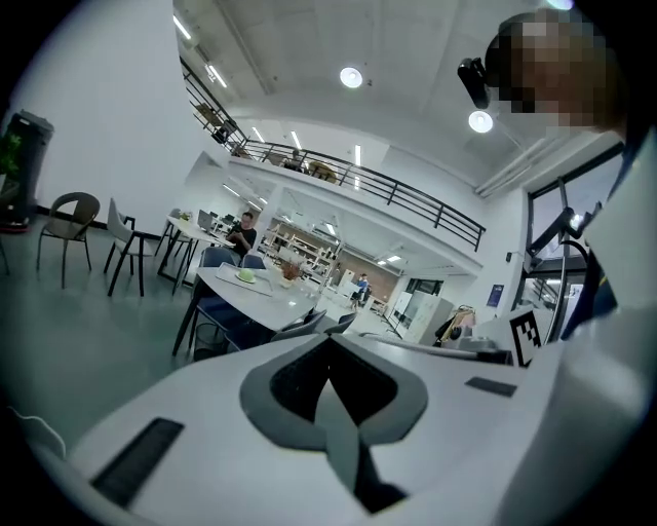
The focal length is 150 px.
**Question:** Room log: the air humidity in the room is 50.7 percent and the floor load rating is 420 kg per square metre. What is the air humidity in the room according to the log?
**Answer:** The log gives the air humidity as 50.7 percent.

**Question:** Where along the depth axis is the point at (244, 231), counting from the camera? Give it in m. Round it.
**Answer:** 2.4

**Question:** How far is the surface at (311, 165) from me, looking through this camera? Give it in m. Round it.
**Answer:** 4.0

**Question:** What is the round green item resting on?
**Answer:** The round green item is on the white table with chairs around it.

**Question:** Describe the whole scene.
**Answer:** A wide-angle view shows a bright, high-ceilinged room with white walls, tables and chairs, and an upper level behind a dark railing. Someone with a blurred face is close to the camera on the right, and other people are farther back. A pale surface with a dark gripper-like part fills the foreground.

**Question:** Distance between the surface at (451, 135) and the point at (244, 231) please
Give it in m. Round it.
**Answer:** 5.6

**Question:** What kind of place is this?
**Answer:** A large open indoor workspace with an upper level.

